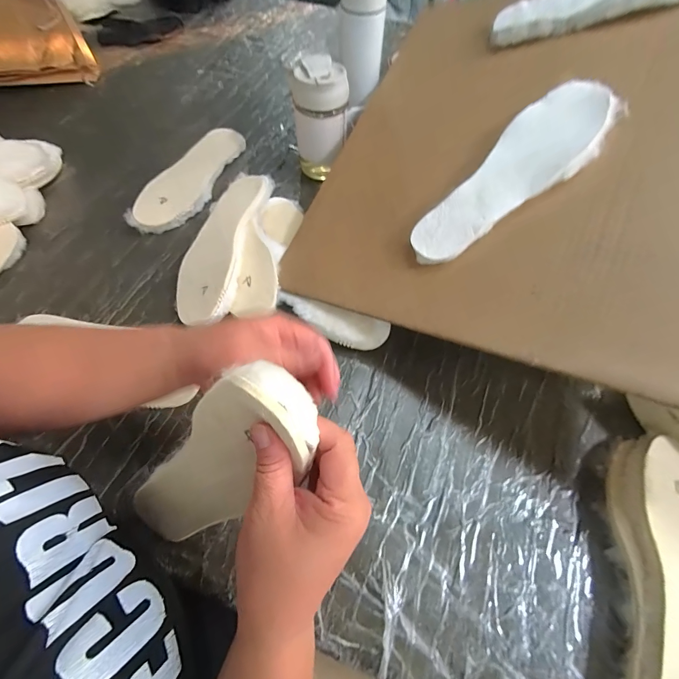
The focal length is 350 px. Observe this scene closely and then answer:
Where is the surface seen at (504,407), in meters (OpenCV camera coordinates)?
(0.194, 0.080, 0.408)

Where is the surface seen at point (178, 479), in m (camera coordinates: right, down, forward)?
(-0.140, 0.122, 0.301)

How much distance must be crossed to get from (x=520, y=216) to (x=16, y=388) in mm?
498

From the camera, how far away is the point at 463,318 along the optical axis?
35.6 cm

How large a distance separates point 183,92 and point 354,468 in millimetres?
873

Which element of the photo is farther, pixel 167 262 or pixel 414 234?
pixel 167 262

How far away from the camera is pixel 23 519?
0.675 feet

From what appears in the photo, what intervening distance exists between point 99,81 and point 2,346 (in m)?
0.746

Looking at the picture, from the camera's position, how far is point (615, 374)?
287 mm

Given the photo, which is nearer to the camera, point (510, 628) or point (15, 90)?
point (510, 628)

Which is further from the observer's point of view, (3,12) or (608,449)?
(3,12)

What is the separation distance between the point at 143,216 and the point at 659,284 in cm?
63.5

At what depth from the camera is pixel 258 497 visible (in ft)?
0.639

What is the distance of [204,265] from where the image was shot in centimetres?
45.1

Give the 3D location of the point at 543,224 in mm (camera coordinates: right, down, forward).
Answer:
(209, -118, 354)

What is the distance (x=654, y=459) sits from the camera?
1.127ft

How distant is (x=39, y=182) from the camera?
553 millimetres

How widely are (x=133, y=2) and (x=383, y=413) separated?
1231 millimetres

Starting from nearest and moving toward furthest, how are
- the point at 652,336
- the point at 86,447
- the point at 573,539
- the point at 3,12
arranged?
the point at 652,336
the point at 573,539
the point at 86,447
the point at 3,12

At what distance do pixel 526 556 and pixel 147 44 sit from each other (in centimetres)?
119.0

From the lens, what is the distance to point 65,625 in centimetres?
19.2

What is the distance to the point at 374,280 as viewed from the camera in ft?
1.350

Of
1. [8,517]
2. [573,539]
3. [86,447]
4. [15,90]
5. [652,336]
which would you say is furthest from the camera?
[15,90]
